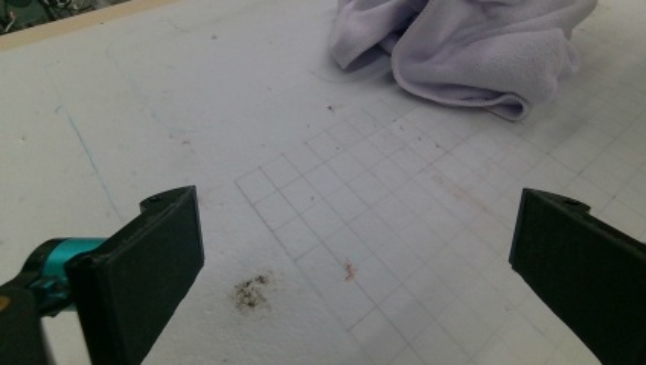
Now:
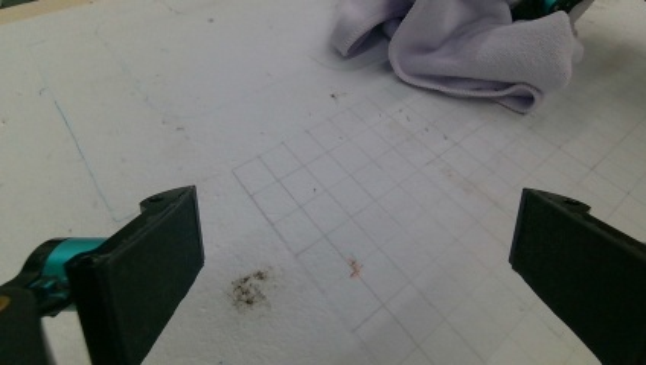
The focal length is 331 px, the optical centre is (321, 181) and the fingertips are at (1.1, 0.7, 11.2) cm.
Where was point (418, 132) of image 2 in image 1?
[411, 141]
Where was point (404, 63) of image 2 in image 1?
[404, 70]
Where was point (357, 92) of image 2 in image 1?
[353, 103]
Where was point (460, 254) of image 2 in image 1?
[450, 258]
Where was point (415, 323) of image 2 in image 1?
[406, 322]
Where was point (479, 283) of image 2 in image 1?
[467, 285]
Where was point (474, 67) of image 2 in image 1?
[468, 74]
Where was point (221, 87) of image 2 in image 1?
[224, 101]
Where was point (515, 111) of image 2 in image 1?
[505, 119]
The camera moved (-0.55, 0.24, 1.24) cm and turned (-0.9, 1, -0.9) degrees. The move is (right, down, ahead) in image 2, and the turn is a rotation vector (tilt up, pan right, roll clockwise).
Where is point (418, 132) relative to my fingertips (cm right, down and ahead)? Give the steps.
Match in image 1: (411, 141)
Lens distortion: small
With the camera's turn undone = (411, 141) rotated by (0.9, -1, 0.9) degrees = (406, 137)
Disparity in x = 406 − 418 = -12 px
Pixels from centre = 406 − 321 = 85 px
Depth = (focal length × move right − pixels from centre × move ahead) / disparity = (331 × (-0.55) − 85 × 1.24) / (-12) = (-182.05 − 105.4) / (-12) = -287.45 / (-12) = 24.0 cm
Right of the camera = (x − centre x) × depth / focal length = (418 − 321) × 24.0 / 331 = 7.0 cm
Down from the camera = (y − centre y) × depth / focal length = (132 − 181) × 24.0 / 331 = -3.6 cm
Offset = (right, down, depth) − fingertips = (7.0, -3.6, 24.0) − (1.1, 0.7, 11.2) = (5.9, -4.3, 12.8) cm
Between the fingers? no
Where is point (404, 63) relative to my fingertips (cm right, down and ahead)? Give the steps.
Match in image 1: (404, 70)
Lens distortion: small
With the camera's turn undone = (404, 70) rotated by (0.9, -1, 0.9) degrees = (400, 66)
Disparity in x = 400 − 404 = -4 px, too small to triangulate
Estimated depth ≈ 27.0 cm
Right of the camera = (x − centre x) × depth / focal length = (404 − 321) × 27.0 / 331 = 6.8 cm
Down from the camera = (y − centre y) × depth / focal length = (63 − 181) × 27.0 / 331 = -9.6 cm
Offset = (right, down, depth) − fingertips = (6.8, -9.6, 27.0) − (1.1, 0.7, 11.2) = (5.7, -10.3, 15.8) cm
Between the fingers? no
